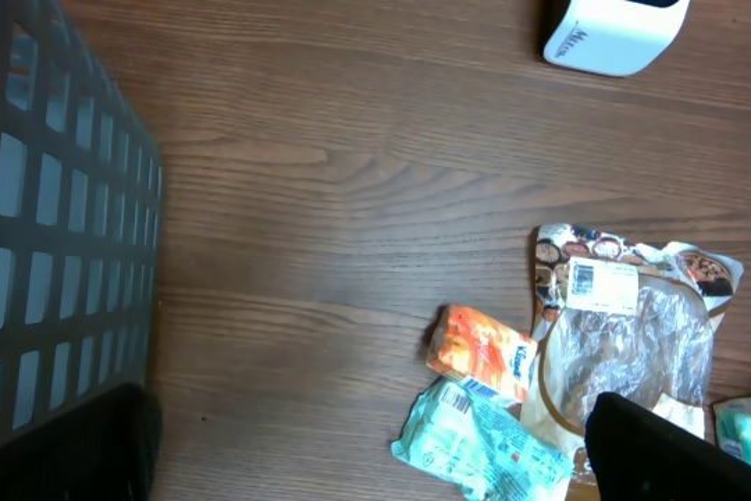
### Give me the fingertip distance to the teal packet at (466, 443).
A) 0.140 m
B) 0.274 m
B)

